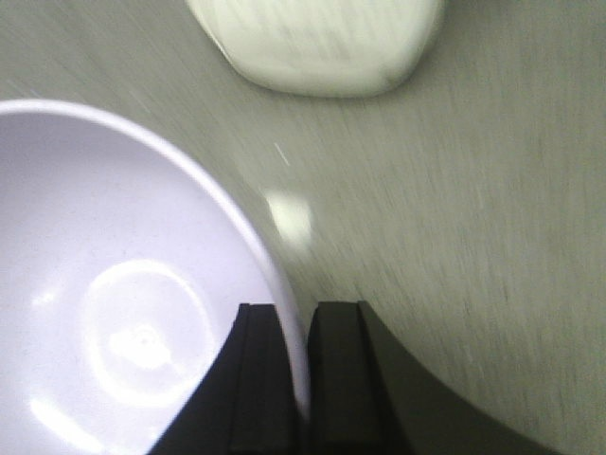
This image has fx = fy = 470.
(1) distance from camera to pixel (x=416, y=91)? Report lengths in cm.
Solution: About 39.1 cm.
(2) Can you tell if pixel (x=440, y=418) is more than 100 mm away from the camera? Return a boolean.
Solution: False
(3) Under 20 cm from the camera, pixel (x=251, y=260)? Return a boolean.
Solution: True
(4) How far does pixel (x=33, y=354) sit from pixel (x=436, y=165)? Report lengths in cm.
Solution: About 28.9 cm.
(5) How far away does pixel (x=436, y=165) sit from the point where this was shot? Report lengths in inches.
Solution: About 14.2 in.
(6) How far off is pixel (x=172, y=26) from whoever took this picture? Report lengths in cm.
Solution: About 41.4 cm.
